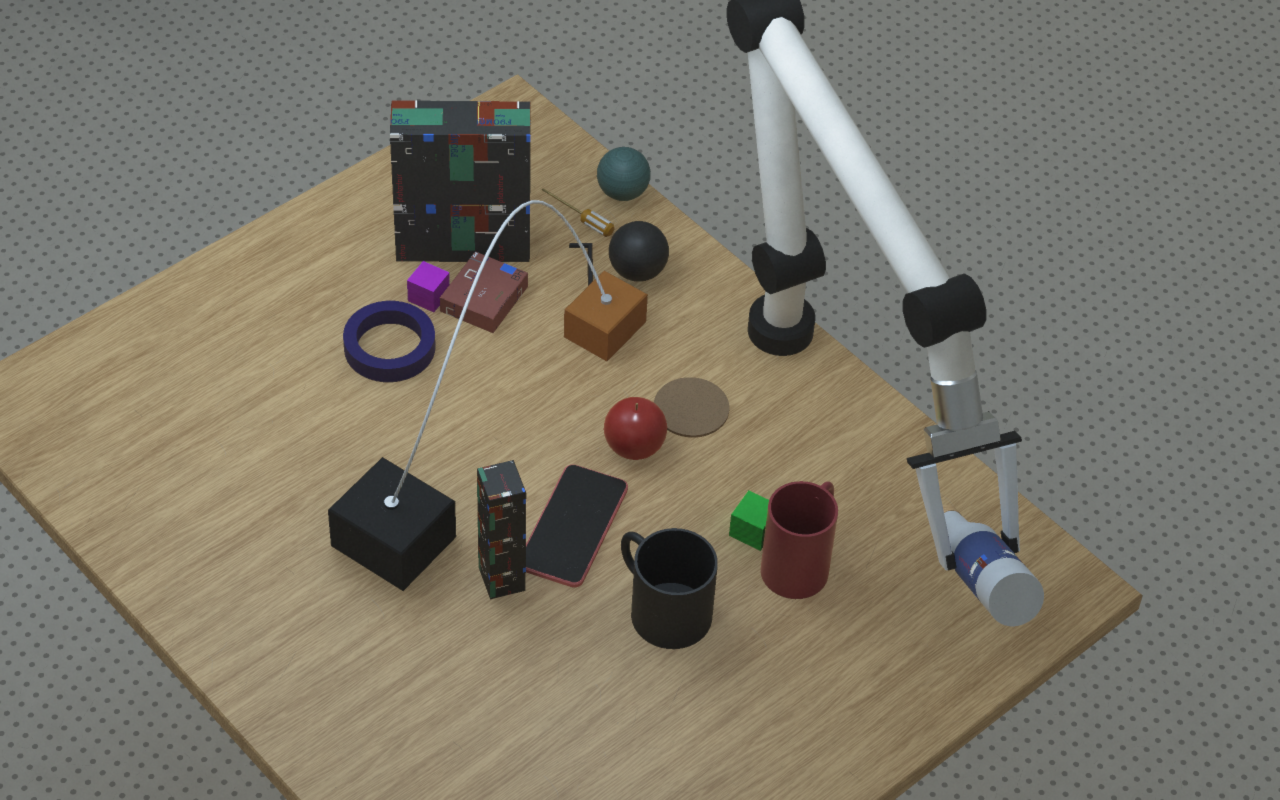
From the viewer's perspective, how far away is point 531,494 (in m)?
2.92

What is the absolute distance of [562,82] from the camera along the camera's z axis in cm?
446.0

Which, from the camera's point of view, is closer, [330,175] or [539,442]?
[539,442]

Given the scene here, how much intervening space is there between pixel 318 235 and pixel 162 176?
3.892ft

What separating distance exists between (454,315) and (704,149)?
4.453 feet

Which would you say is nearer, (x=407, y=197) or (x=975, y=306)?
(x=975, y=306)

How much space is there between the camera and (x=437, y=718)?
2.73 meters

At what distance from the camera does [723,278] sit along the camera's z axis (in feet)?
10.34

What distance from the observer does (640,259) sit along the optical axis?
3090 millimetres

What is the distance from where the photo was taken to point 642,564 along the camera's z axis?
2.79m

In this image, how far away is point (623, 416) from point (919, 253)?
420mm

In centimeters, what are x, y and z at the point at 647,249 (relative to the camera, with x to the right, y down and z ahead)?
(0.9, -17.8, 308.9)

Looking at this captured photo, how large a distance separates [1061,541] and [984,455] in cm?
105.4

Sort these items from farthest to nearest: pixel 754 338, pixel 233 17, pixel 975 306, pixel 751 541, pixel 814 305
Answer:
1. pixel 233 17
2. pixel 814 305
3. pixel 754 338
4. pixel 751 541
5. pixel 975 306

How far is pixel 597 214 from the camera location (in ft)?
10.45

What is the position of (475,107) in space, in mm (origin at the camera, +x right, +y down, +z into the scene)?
(-190, -339, 3020)

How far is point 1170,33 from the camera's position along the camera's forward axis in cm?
460.1
